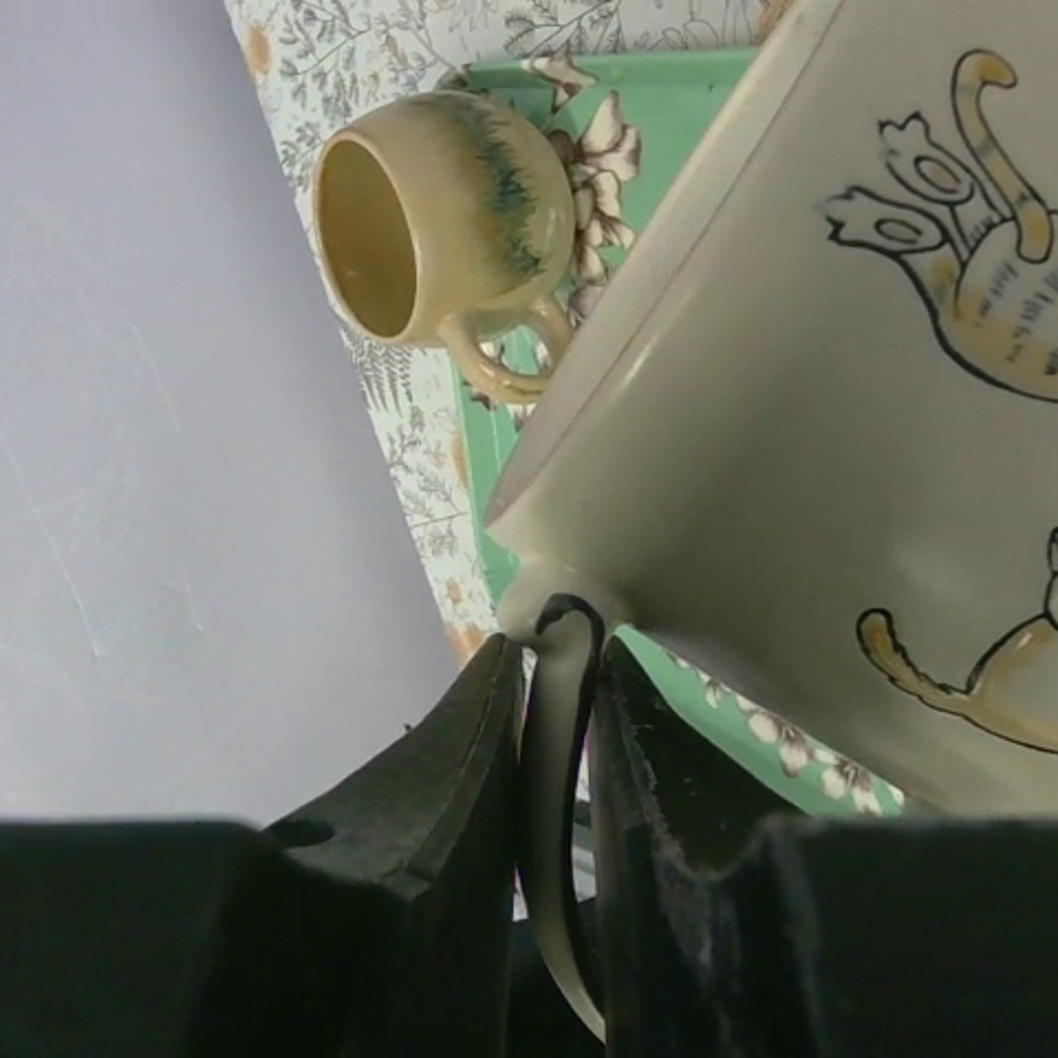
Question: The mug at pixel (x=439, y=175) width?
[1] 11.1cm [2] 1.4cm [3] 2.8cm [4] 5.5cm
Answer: [1] 11.1cm

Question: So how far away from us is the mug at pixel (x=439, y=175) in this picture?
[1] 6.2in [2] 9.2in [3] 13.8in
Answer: [3] 13.8in

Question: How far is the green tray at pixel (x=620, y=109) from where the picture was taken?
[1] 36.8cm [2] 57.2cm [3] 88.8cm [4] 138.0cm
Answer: [1] 36.8cm

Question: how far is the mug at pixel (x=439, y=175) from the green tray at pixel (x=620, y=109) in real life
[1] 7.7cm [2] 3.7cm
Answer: [1] 7.7cm

